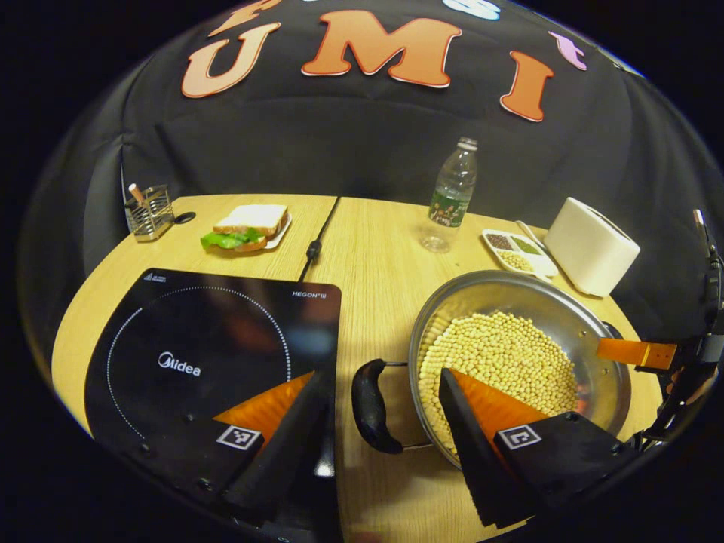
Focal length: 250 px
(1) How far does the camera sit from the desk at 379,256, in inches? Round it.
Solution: Roughly 15 in.
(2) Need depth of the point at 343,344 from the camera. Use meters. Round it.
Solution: 0.25 m from the camera.
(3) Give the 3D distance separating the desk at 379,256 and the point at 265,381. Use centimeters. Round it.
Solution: Approximately 28 cm.
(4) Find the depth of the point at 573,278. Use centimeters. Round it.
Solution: The camera is 36 cm from the point at 573,278.
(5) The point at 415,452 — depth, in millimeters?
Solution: Roughly 149 mm.
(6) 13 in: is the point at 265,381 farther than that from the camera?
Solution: nope
